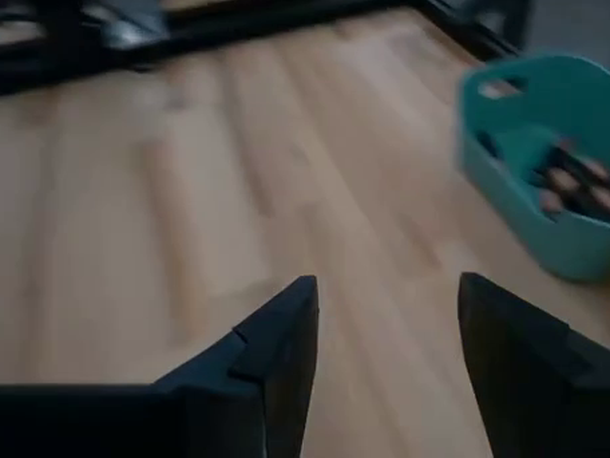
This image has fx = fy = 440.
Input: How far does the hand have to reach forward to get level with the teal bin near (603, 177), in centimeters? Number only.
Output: 18.0
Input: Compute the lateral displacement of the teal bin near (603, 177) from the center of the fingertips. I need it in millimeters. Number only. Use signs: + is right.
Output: 162
